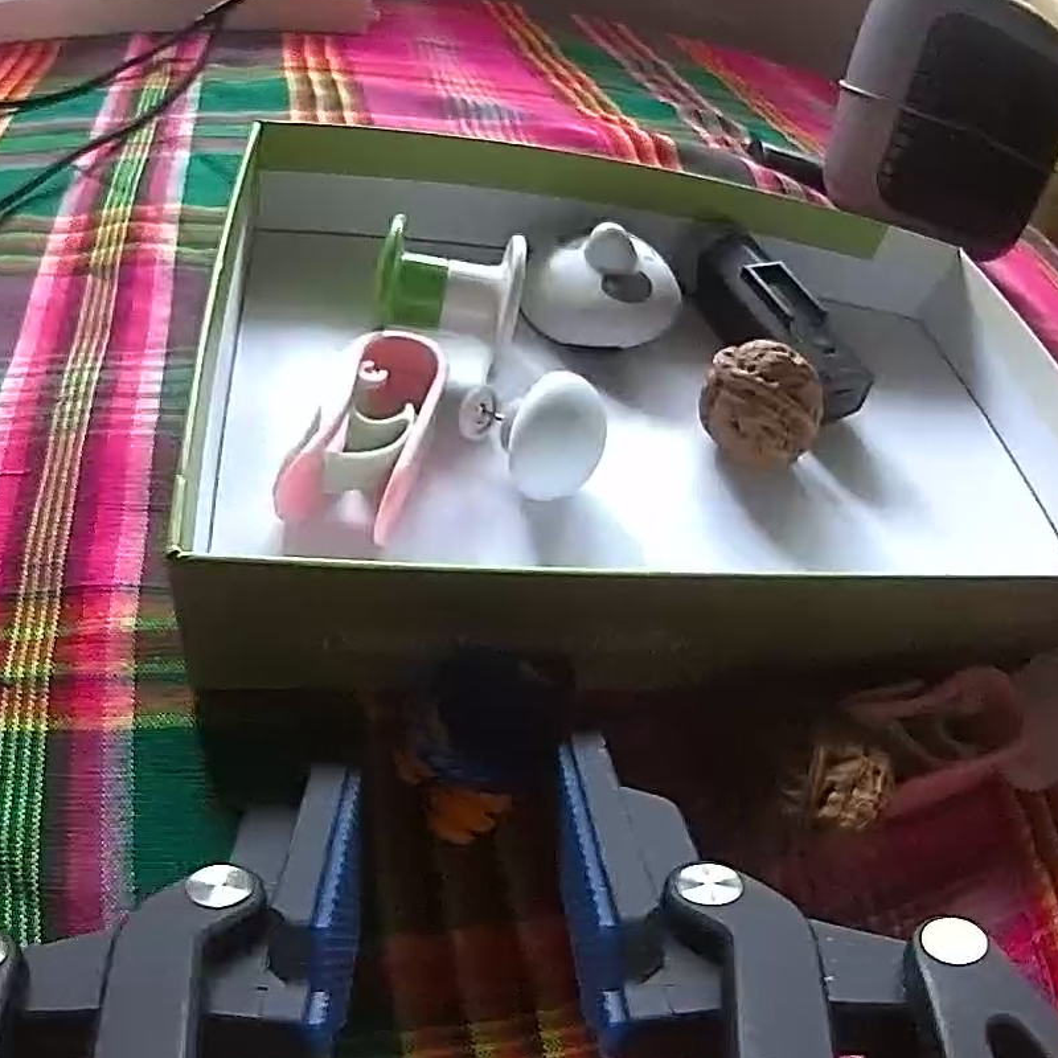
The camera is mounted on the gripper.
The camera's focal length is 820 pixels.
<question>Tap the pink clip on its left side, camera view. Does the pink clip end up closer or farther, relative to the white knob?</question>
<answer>closer</answer>
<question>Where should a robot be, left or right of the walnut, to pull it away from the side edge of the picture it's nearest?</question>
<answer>left</answer>
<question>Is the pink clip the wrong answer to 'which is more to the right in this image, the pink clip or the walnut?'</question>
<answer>yes</answer>
